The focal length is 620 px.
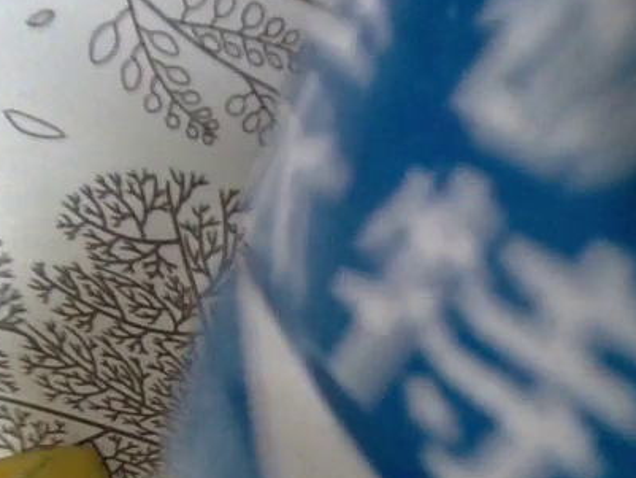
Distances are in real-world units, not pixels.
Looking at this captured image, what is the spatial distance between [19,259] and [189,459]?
0.04 metres

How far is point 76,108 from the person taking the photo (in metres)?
0.07

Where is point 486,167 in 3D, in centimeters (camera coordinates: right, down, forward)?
(1.9, -0.8, 6.7)

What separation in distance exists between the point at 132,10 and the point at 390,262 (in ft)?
0.13

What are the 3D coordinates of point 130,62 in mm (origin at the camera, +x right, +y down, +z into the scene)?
(-20, -19, 70)

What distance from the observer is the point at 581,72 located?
0.06 meters

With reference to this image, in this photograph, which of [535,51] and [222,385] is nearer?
[535,51]

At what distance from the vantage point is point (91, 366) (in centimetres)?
8.7

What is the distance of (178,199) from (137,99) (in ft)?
0.04

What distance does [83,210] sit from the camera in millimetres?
78

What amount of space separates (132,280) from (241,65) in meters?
0.03

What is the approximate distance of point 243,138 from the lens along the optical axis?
0.07 m

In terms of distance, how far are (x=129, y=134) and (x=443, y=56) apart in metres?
0.04

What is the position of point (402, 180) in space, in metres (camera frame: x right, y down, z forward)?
(0.010, -0.007, 0.070)

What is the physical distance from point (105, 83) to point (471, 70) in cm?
4.1

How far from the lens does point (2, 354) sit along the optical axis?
8.7 centimetres

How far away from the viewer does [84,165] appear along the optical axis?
2.97 inches

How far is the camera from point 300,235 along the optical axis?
7.5cm

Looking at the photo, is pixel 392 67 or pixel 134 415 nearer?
pixel 392 67

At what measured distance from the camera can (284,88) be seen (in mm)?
70
